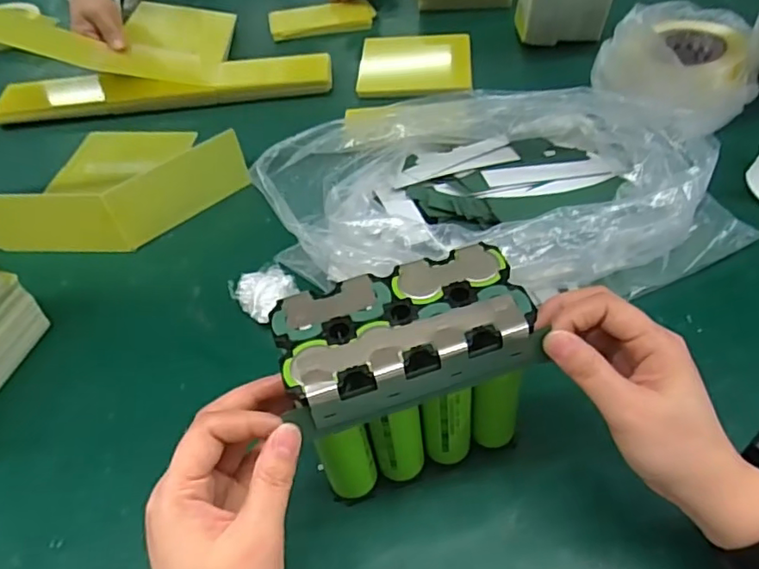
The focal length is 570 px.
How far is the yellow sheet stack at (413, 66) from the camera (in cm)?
75.2
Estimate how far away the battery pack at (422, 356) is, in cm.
36.1
